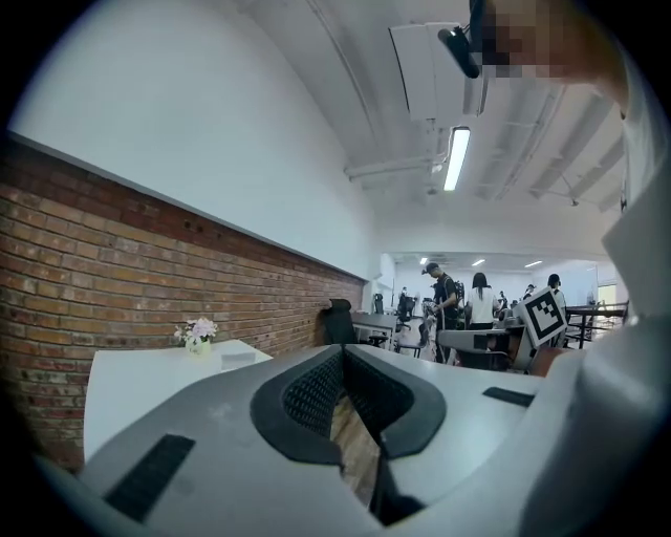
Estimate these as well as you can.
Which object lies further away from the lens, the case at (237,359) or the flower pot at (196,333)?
The case is deeper.
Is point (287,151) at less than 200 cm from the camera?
Yes.
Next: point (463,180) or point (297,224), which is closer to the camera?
Point (297,224).
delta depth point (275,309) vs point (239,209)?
Around 44.1 cm, I think.
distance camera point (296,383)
6.5 cm.
